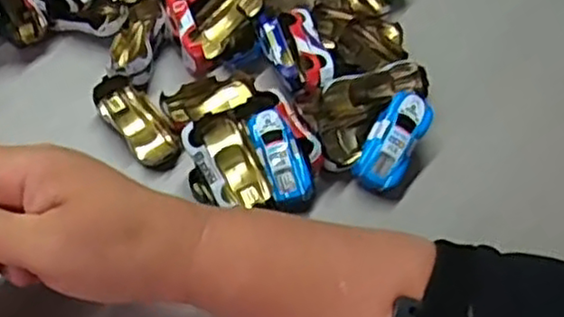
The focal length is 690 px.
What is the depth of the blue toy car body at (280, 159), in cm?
41.9
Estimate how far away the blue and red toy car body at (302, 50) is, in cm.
45.3
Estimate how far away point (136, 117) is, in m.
0.421
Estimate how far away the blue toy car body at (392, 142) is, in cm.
42.1
